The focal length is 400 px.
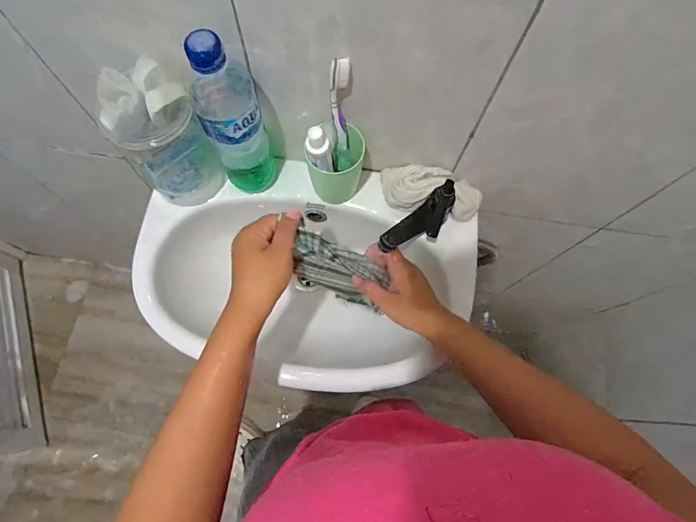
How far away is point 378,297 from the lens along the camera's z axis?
47.1 centimetres

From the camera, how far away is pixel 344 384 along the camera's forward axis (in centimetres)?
48.4

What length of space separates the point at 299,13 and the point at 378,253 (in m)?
0.264

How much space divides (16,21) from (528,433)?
65.5cm

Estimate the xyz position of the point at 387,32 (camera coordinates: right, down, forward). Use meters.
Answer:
(0.034, -0.202, 0.357)

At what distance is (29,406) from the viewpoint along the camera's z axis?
1.164m

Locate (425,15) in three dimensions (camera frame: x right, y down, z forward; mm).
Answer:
(64, -203, 336)

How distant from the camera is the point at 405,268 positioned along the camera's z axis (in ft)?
1.552

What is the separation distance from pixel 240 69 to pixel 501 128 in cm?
28.6

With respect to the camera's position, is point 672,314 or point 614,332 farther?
point 614,332

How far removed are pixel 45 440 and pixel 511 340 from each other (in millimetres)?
1373

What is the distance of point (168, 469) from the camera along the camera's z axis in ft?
0.997

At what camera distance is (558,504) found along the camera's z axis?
9.39 inches

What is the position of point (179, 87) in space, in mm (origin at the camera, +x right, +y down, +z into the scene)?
(-177, -181, 412)

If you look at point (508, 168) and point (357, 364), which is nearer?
point (508, 168)

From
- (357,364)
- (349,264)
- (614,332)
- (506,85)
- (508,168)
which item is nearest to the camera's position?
(506,85)

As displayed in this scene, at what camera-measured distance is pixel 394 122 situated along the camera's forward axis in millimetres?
465

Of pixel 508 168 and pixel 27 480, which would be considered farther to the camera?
pixel 27 480

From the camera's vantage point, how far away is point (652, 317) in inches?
27.86

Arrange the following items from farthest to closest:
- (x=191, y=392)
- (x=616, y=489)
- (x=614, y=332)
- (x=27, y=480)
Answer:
(x=27, y=480) > (x=614, y=332) > (x=191, y=392) > (x=616, y=489)

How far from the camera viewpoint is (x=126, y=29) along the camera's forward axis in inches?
15.04

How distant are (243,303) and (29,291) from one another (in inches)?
54.63

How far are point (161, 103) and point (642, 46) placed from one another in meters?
0.436
